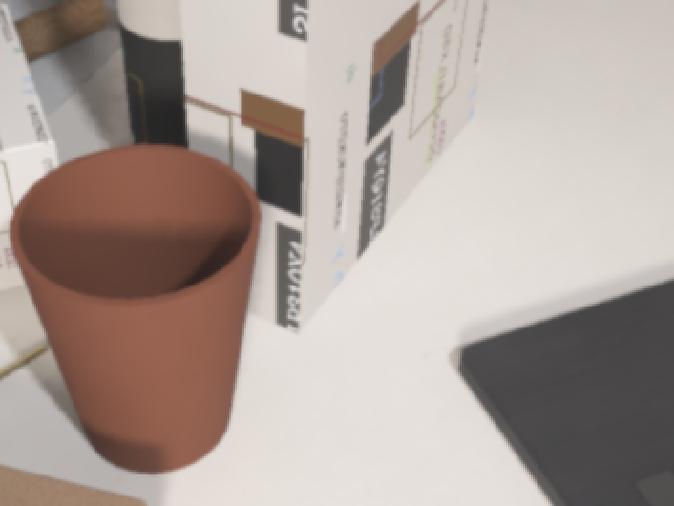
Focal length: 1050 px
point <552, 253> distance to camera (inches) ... 20
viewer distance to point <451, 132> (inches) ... 22
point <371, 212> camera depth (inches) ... 19
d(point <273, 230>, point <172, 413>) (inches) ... 4
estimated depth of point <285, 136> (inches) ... 16
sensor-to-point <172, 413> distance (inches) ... 15
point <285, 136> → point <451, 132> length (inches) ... 8
